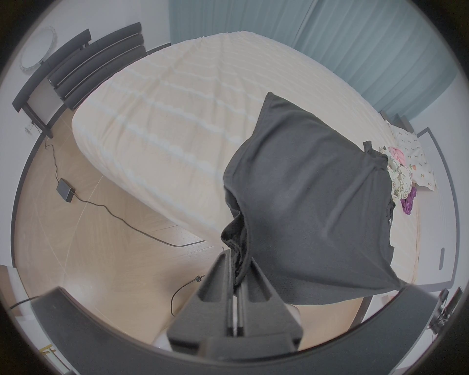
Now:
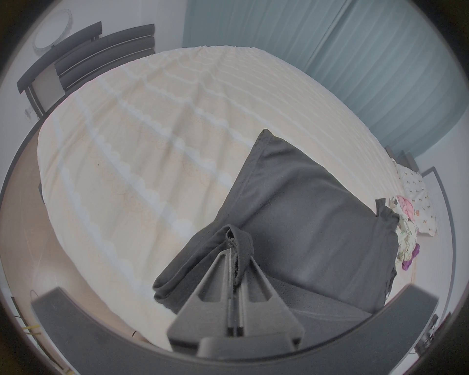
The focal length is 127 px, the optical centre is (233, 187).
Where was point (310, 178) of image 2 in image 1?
[303, 118]
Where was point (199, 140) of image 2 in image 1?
[231, 100]
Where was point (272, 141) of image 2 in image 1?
[275, 98]
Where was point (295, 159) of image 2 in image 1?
[291, 108]
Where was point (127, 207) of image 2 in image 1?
[199, 133]
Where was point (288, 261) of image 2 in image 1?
[298, 158]
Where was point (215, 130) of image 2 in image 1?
[239, 94]
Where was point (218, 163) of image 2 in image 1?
[246, 111]
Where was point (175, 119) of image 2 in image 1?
[211, 89]
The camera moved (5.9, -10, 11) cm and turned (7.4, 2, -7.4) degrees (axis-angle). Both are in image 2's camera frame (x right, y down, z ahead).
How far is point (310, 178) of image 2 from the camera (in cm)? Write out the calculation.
Same point in image 1: (303, 118)
Lens distortion: too large to triangulate
Depth by eye ≈ 18.9 cm
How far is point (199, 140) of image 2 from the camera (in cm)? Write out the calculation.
Same point in image 1: (231, 100)
Lens distortion: too large to triangulate
Depth by eye ≈ 17.4 cm
